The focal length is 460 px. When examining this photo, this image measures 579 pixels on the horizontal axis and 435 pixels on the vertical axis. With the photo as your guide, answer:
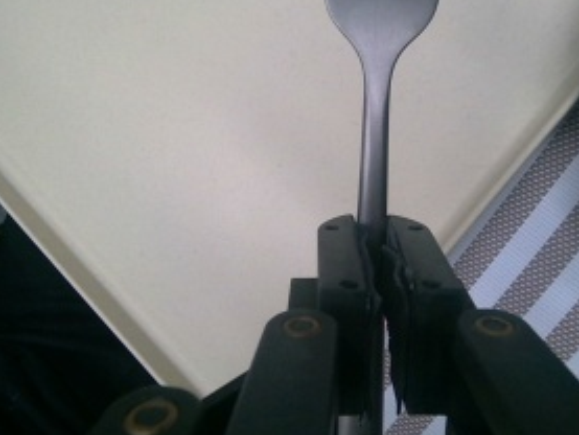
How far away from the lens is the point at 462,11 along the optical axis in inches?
7.37

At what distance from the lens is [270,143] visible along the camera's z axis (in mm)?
222

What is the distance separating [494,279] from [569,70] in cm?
8.7

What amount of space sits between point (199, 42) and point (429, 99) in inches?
4.82

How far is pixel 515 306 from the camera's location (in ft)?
0.579

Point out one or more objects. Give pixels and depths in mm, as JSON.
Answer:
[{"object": "empty beige tray", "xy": [147, 132], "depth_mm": 250}, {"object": "grey metal fork", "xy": [373, 132], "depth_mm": 94}]

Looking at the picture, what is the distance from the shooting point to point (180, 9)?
0.245 meters

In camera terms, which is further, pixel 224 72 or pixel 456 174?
pixel 224 72

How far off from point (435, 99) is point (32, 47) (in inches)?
9.48

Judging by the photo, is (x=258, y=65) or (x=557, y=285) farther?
(x=258, y=65)

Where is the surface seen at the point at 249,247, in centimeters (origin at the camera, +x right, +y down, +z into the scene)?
(-1.9, 1.5, 22.4)

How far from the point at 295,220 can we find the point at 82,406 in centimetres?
24.1

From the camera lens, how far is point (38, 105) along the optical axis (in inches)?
11.09

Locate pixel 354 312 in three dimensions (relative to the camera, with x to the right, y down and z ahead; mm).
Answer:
(11, 16, 74)

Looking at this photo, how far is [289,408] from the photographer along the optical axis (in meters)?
0.054

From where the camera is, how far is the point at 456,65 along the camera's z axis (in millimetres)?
187

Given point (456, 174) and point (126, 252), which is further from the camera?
point (126, 252)

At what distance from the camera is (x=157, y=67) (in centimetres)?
24.9
